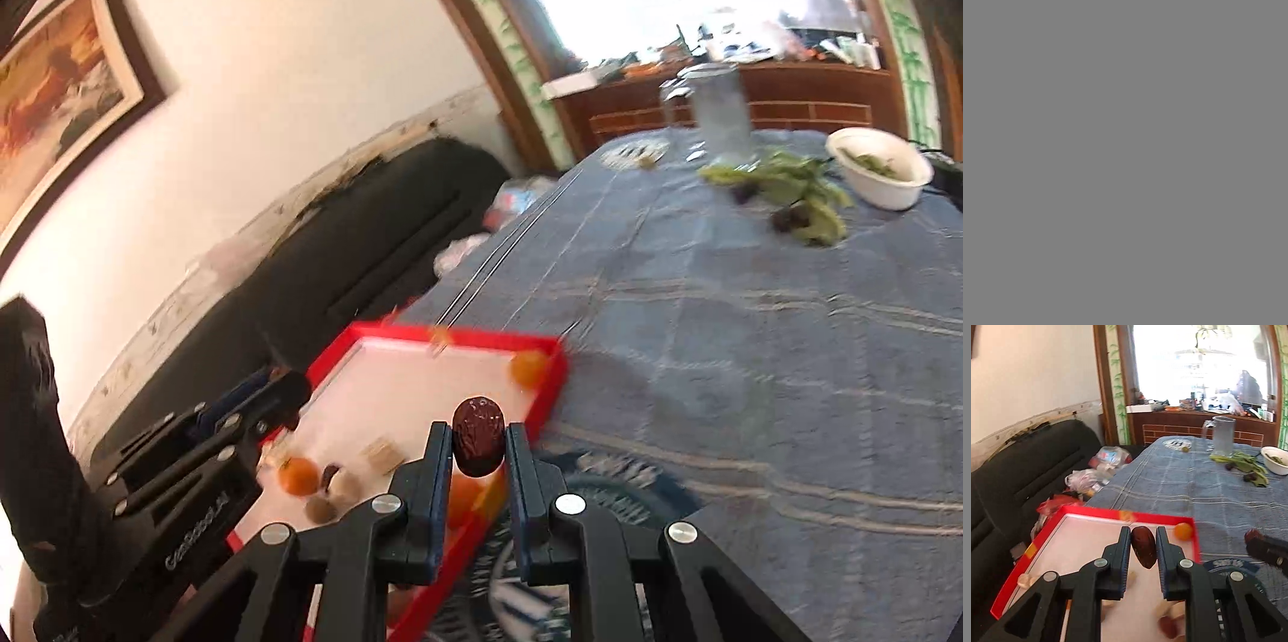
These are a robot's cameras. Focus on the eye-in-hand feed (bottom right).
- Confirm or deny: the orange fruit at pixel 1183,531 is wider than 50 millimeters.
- no
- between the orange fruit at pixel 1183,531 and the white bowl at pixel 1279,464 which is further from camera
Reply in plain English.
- Comparing the white bowl at pixel 1279,464 and the orange fruit at pixel 1183,531, the more distant object is the white bowl.
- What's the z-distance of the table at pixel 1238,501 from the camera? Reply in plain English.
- Measured from the camera, the table at pixel 1238,501 is 336 millimeters away.
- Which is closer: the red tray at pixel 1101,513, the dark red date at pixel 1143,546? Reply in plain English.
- Of the red tray at pixel 1101,513 and the dark red date at pixel 1143,546, the one in front from the camera's view is the dark red date.
